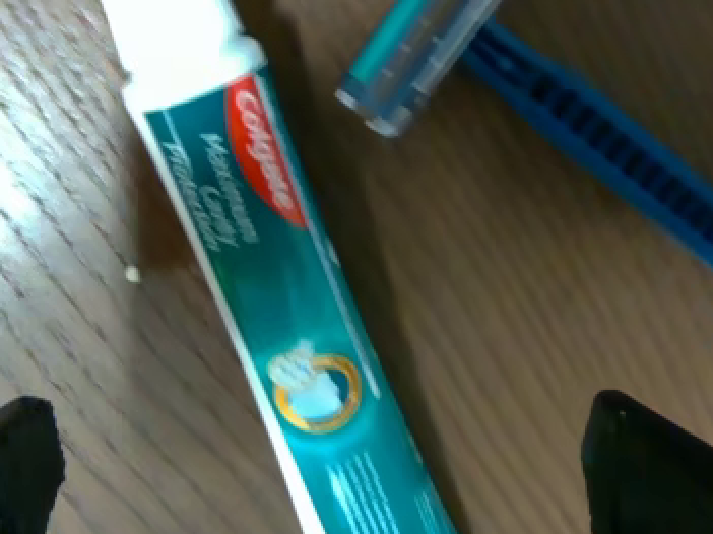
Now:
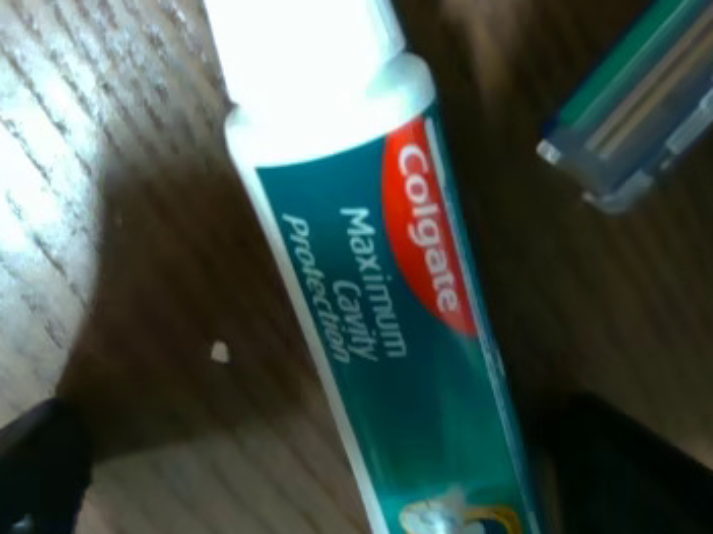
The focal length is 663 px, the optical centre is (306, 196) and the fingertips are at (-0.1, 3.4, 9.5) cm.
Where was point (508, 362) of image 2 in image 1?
[342, 257]
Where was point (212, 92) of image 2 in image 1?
[113, 71]
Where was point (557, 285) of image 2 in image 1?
[377, 206]
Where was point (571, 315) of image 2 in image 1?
[390, 228]
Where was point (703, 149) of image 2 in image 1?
[464, 98]
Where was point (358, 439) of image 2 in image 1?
[232, 312]
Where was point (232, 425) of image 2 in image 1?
[145, 334]
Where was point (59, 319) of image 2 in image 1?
[6, 255]
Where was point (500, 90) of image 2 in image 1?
[321, 64]
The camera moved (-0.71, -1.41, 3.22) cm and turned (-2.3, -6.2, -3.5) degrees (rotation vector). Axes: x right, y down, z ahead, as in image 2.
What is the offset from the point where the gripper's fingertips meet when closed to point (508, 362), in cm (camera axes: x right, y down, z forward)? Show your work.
Same point in image 1: (342, 257)
Lens distortion: small
With the camera's turn undone = (342, 257) rotated by (2.3, 6.2, 3.5) degrees = (411, 235)
Disparity in y = 235 − 362 = -127 px
Pixels from centre = 235 − 196 = 39 px
Depth = (focal length × move down − pixels from centre × move ahead) / disparity = (663 × (-1.41) − 39 × 3.22) / (-127) = (-934.83 − 125.58) / (-127) = -1060.41 / (-127) = 8.3 cm
Right of the camera = (x − centre x) × depth / focal length = (508 − 306) × 8.3 / 663 = 2.5 cm
Down from the camera = (y − centre y) × depth / focal length = (362 − 196) × 8.3 / 663 = 2.1 cm
Offset = (right, down, depth) − fingertips = (2.5, 2.1, 8.3) − (-0.1, 3.4, 9.5) = (2.6, -1.3, -1.2) cm
Between the fingers? maybe
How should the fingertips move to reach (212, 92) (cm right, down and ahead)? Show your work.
Same point in image 1: (113, 71)
Lens distortion: small
With the camera's turn undone = (113, 71) rotated by (2.3, 6.2, 3.5) degrees = (196, 37)
Disparity in y = 37 − 92 = -55 px
Pixels from centre = 37 − 196 = -159 px
Depth = (focal length × move down − pixels from centre × move ahead) / disparity = (663 × (-1.41) − (-159) × 3.22) / (-55) = (-934.83 − (-511.98)) / (-55) = -422.85 / (-55) = 7.7 cm
Right of the camera = (x − centre x) × depth / focal length = (212 − 306) × 7.7 / 663 = -1.1 cm
Down from the camera = (y − centre y) × depth / focal length = (92 − 196) × 7.7 / 663 = -1.2 cm
Offset = (right, down, depth) − fingertips = (-1.1, -1.2, 7.7) − (-0.1, 3.4, 9.5) = (-1.0, -4.6, -1.8) cm
Between the fingers? no
